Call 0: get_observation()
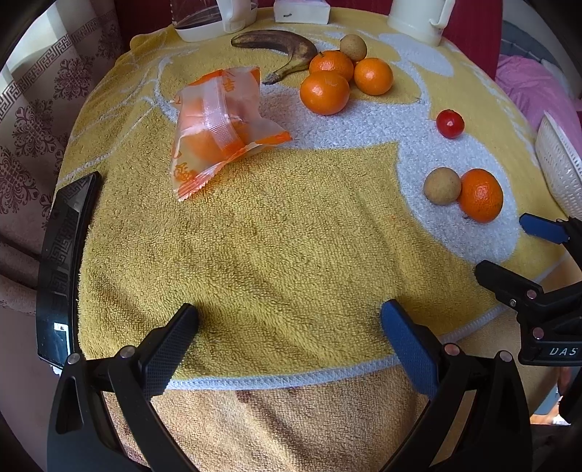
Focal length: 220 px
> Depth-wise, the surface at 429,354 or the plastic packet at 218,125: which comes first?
That would be the surface at 429,354.
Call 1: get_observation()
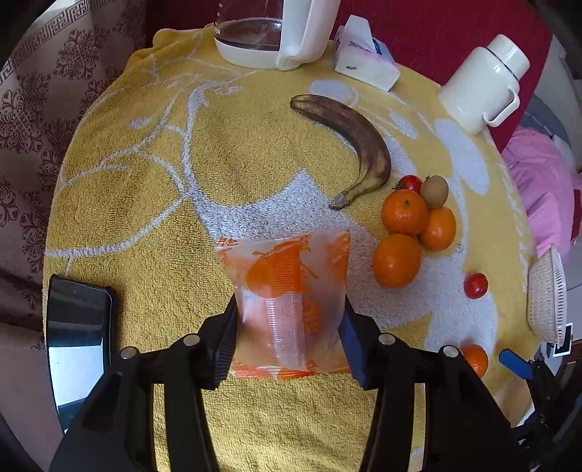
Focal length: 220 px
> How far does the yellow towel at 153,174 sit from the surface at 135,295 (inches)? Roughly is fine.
My estimate is 4 in.
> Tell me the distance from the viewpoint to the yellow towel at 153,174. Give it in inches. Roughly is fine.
It's roughly 6 in from the lens.
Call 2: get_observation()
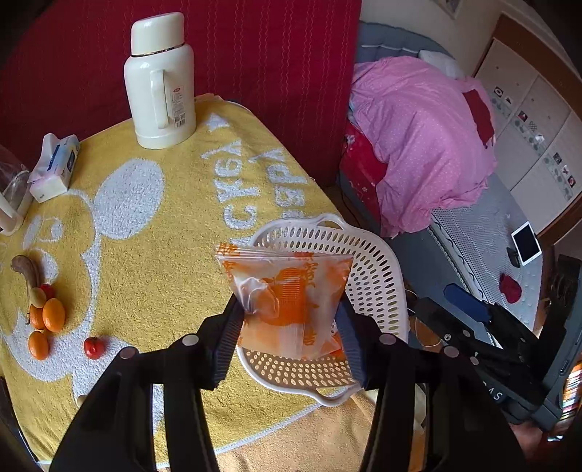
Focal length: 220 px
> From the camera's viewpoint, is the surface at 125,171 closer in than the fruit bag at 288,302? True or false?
False
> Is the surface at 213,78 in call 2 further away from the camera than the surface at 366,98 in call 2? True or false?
False
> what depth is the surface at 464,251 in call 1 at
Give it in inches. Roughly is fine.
It's 8 in away.
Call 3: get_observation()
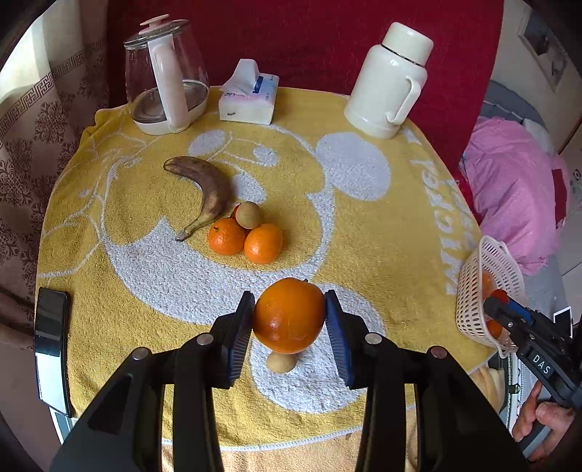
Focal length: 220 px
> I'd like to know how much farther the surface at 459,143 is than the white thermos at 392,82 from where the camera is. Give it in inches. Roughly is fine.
23 in.
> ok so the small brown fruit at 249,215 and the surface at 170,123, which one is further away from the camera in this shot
The surface at 170,123, it's more distant.
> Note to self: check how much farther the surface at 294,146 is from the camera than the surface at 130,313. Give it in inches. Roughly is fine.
About 6 in.
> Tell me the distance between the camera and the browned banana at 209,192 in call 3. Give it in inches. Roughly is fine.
About 10 in from the camera.
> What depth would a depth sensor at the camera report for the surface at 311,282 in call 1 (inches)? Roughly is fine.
About 4 in.
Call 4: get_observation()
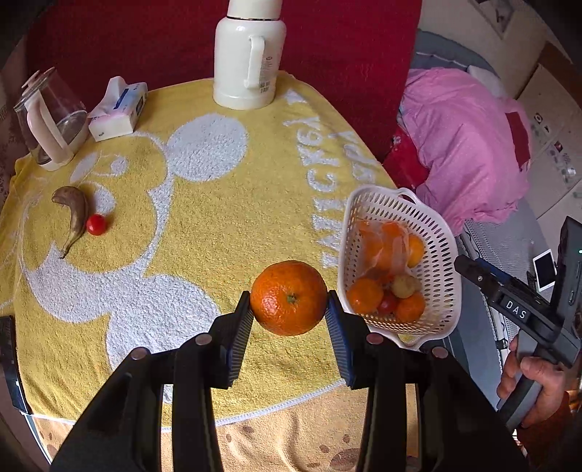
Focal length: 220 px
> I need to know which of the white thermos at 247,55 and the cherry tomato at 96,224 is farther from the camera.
That would be the white thermos.
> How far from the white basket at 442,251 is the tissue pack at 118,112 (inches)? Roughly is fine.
roughly 22 in
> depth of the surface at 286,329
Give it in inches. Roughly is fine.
4 in or so.
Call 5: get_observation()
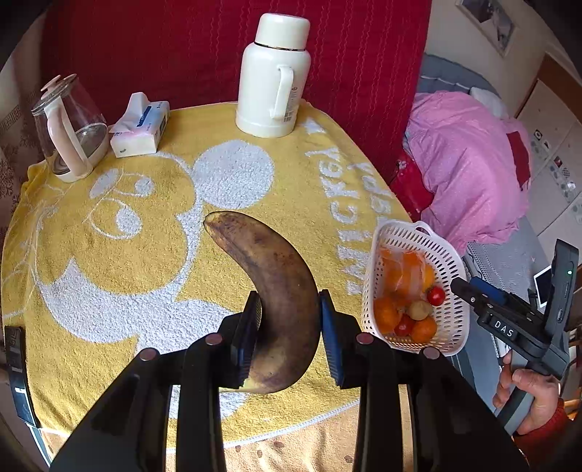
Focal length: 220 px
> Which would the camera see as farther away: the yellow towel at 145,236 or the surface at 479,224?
The surface at 479,224 is farther.
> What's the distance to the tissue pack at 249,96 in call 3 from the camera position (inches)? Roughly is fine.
The tissue pack at 249,96 in call 3 sits about 12 in away.
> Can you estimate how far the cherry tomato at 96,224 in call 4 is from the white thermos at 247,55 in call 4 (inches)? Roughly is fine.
13 in or so.
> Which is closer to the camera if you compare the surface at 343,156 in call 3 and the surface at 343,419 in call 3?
Closer: the surface at 343,419 in call 3
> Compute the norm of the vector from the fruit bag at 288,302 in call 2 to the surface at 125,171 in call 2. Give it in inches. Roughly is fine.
Estimated: 15 in.
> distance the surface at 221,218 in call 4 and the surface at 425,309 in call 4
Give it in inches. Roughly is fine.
Roughly 11 in in a straight line.
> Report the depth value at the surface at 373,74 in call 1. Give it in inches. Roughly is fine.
About 10 in from the camera.
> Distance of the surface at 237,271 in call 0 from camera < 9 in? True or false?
True
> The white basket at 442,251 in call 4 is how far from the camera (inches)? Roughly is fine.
Its depth is about 10 in.
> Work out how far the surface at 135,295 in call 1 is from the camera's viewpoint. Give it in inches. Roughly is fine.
5 in, roughly.
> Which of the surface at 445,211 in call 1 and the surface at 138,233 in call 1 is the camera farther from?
The surface at 445,211 in call 1 is further.
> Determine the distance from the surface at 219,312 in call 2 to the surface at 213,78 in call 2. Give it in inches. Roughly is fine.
~32 in
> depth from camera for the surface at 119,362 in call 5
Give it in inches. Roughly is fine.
Estimated at 7 in.
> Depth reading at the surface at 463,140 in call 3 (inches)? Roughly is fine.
Estimated at 34 in.
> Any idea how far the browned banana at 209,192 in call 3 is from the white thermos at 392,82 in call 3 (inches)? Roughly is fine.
Around 14 in, point to point.
